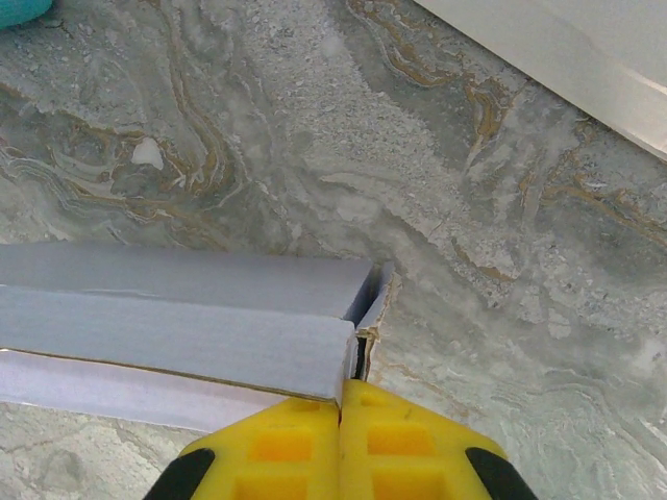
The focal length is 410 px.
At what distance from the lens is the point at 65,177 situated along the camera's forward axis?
25.8 centimetres

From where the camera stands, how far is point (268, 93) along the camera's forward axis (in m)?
0.234

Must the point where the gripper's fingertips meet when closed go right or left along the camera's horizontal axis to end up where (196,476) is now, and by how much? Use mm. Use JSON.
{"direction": "left", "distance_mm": 21}

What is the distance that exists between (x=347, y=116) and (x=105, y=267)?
152mm

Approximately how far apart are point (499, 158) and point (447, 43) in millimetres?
68

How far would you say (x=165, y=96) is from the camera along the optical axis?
24.4cm

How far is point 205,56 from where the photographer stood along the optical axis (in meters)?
0.239

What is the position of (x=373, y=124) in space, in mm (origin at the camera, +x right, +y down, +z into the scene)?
(21, -70, 226)

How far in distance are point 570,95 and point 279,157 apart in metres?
0.158

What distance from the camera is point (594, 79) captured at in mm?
205

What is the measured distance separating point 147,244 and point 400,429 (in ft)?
0.735

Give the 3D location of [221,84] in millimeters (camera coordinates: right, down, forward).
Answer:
(-67, -98, 238)

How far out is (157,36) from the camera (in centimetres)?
24.3

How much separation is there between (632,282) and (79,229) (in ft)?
1.061

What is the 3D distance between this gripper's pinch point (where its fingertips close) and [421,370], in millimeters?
148

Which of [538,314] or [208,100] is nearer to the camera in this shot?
[538,314]

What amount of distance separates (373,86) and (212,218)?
0.120 meters

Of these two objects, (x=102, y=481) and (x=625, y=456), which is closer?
(x=625, y=456)

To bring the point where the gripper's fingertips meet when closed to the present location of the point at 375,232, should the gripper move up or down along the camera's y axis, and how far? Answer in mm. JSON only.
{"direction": "up", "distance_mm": 45}

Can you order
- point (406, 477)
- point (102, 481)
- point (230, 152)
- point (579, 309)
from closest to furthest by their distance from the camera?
point (406, 477) → point (579, 309) → point (230, 152) → point (102, 481)

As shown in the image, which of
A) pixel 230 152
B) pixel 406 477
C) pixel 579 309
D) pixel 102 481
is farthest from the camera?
pixel 102 481

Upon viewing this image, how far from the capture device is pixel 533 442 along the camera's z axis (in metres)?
0.222

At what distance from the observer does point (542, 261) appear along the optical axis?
0.216m

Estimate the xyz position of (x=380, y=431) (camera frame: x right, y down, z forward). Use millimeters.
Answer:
(8, 32, 72)

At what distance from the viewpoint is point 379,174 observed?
0.227m

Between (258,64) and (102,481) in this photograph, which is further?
(102,481)

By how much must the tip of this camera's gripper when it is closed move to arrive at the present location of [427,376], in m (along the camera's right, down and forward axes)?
(0.051, 0.036, 0.136)
